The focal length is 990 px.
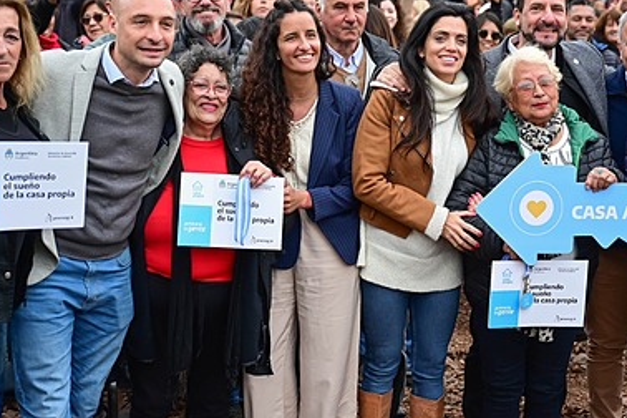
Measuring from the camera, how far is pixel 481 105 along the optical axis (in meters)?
4.17

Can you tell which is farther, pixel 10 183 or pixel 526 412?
pixel 526 412

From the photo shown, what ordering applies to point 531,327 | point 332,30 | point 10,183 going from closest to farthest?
point 10,183
point 531,327
point 332,30

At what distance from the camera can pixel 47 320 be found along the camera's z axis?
3700 millimetres

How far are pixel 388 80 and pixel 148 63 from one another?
1.03 metres

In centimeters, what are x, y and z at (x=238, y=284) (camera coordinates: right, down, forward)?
(-31, 31, 407)

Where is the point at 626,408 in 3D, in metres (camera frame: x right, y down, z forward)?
(1.80, 1.15, 5.66)

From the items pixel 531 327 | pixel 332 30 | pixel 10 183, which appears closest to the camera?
pixel 10 183

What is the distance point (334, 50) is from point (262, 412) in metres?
1.82

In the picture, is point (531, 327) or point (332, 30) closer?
point (531, 327)

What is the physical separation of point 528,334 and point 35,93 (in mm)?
2204

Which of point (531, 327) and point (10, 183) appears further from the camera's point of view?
point (531, 327)

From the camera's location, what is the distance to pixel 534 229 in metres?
3.96

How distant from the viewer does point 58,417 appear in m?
3.76

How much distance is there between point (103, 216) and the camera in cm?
375

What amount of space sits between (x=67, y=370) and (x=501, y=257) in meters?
1.78

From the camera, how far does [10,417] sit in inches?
215

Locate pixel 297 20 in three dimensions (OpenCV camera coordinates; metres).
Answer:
(-0.07, -0.78, 4.06)

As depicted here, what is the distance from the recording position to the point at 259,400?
4.33 metres

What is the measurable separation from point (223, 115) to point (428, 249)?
3.41 ft

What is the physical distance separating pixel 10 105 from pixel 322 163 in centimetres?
126

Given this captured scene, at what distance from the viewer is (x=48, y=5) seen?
30.3 ft

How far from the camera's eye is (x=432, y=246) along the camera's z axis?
166 inches
